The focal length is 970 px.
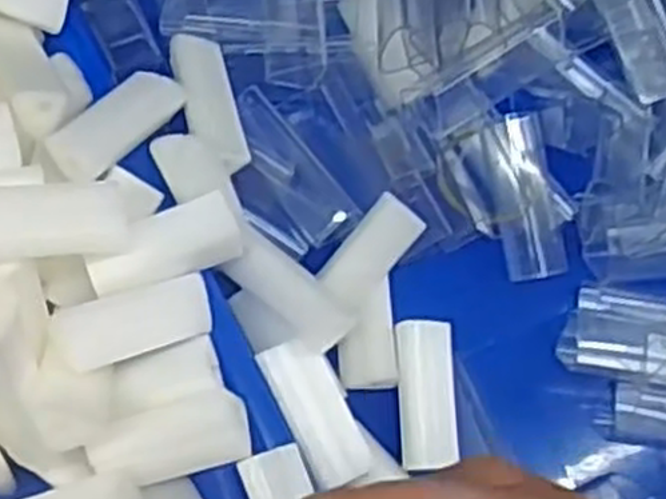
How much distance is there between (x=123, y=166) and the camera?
0.29 m

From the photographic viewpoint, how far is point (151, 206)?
29.1 cm

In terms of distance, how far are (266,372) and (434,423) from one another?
2.14 inches

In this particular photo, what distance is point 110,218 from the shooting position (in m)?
0.27

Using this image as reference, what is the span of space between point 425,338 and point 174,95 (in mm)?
108

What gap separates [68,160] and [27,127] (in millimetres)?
15

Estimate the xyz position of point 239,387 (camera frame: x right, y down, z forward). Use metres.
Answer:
(-0.028, 0.040, 0.282)

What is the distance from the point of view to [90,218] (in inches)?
10.51

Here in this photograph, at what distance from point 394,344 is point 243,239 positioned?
6.0cm

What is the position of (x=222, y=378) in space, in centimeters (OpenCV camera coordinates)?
(-3.2, 3.7, 27.6)

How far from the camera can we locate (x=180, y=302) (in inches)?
10.96

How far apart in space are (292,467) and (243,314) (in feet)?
0.20

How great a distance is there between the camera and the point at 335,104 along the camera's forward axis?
34.3cm

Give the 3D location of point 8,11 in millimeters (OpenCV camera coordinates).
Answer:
(-100, -74, 294)

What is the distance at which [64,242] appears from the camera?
26.5 centimetres

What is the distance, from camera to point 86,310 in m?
0.27

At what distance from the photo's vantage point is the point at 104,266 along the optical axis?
274 millimetres

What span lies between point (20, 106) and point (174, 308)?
0.07 m
